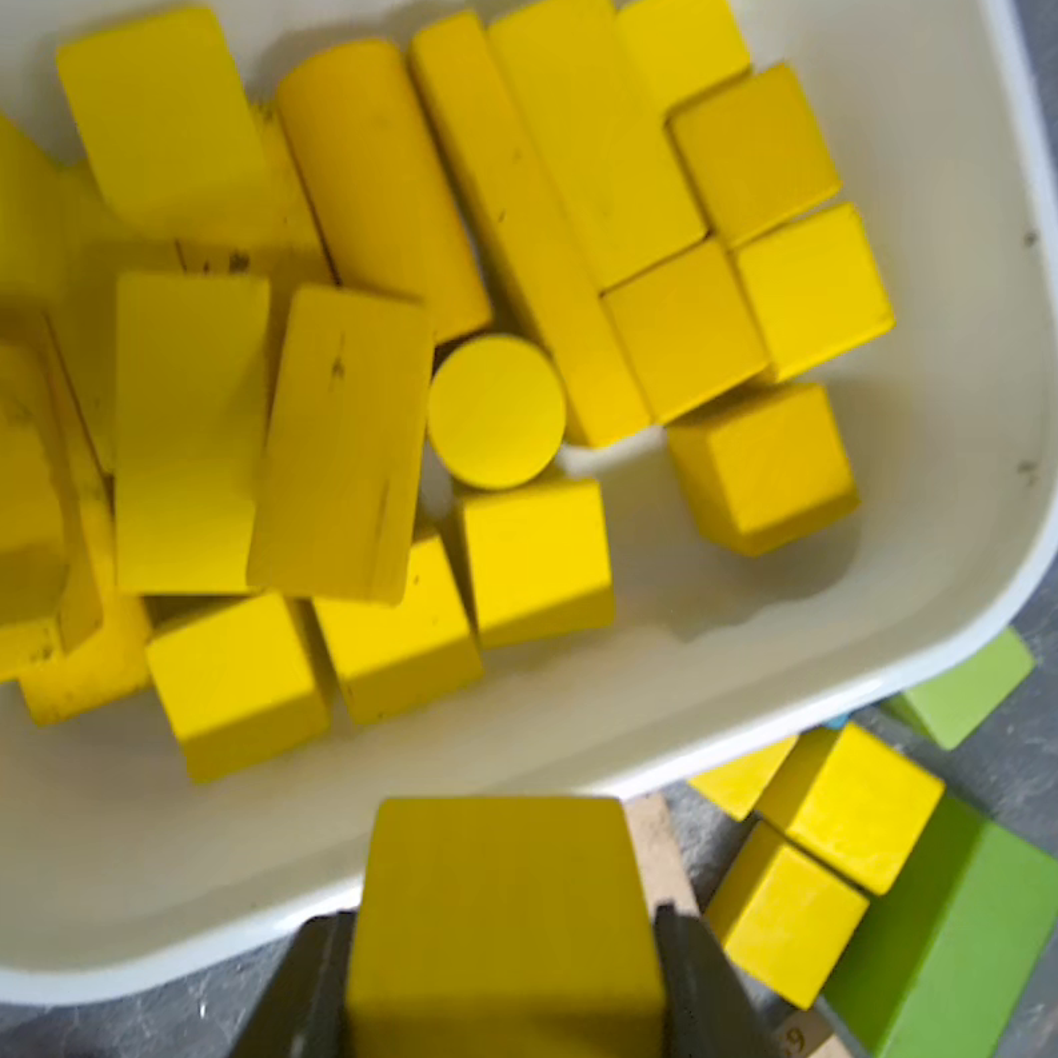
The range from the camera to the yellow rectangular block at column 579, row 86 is 19.1 centimeters.
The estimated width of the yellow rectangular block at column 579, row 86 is 2.7 centimeters.
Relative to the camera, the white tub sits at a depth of 16.7 centimeters.
